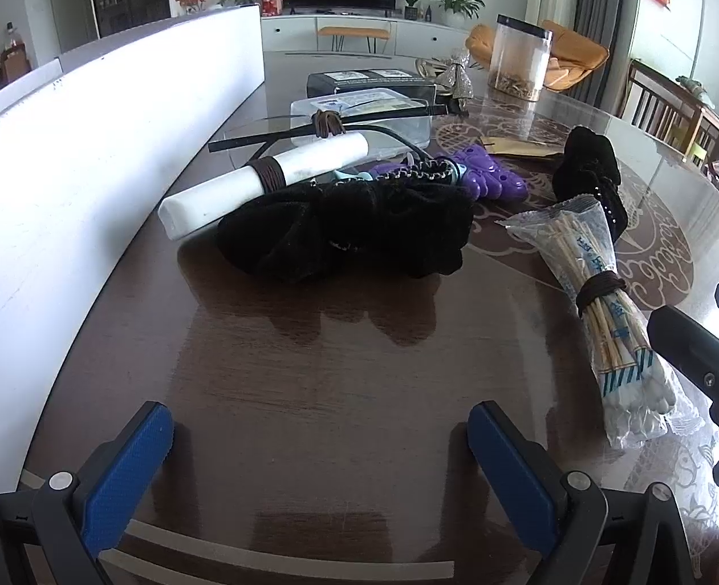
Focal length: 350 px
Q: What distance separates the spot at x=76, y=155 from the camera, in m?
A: about 0.104 m
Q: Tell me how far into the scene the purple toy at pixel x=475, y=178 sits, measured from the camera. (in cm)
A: about 19.2 cm
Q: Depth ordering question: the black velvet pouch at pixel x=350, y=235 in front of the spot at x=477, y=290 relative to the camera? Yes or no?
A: yes
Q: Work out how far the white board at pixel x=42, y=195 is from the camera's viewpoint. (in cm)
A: about 8.9 cm
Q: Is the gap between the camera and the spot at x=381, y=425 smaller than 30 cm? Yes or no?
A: yes
